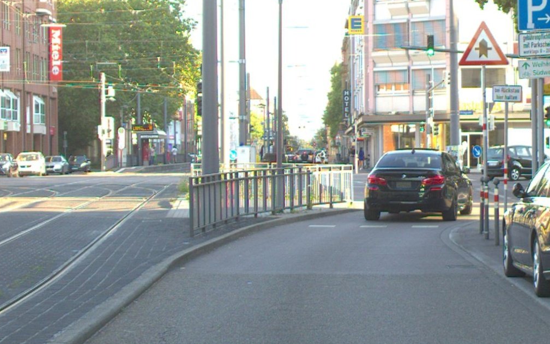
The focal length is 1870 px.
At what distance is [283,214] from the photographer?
3690 centimetres

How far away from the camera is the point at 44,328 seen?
49.0 ft

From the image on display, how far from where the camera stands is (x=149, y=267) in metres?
22.3

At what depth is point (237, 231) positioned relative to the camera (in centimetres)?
3048

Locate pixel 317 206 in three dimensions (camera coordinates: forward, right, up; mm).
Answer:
(40273, 921, -738)

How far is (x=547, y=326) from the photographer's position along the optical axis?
52.6 feet

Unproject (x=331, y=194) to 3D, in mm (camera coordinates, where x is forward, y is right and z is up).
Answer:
(41187, 1244, -500)

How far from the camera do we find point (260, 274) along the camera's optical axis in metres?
22.3

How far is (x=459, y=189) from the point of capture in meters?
37.3

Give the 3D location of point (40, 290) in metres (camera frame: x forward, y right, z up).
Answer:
(19.21, -2.41, -1.21)

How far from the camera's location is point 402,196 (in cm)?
3729

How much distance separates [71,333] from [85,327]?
330 millimetres

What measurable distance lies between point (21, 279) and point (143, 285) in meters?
1.69

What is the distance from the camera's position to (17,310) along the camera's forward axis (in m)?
17.0
